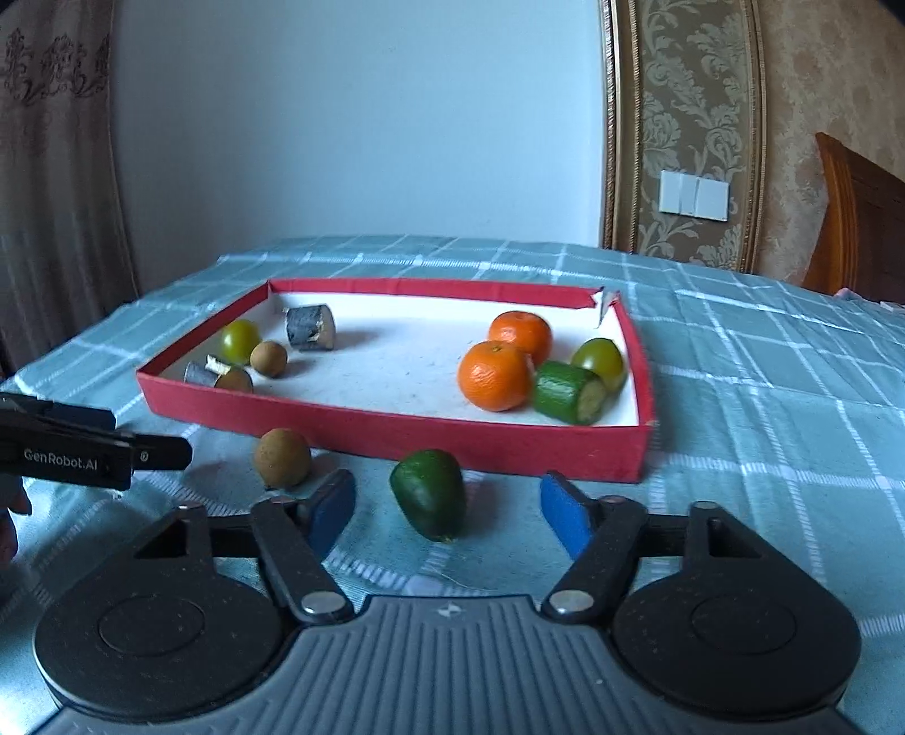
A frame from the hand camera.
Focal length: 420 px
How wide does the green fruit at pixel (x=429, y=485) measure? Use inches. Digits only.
1.1
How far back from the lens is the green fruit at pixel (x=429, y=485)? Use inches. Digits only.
6.3
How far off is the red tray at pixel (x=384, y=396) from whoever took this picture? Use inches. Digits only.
10.1
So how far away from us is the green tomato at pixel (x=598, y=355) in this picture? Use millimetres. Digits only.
238
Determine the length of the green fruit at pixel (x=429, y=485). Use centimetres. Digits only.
3.8
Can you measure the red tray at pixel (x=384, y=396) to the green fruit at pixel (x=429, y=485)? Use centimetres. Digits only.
10.6
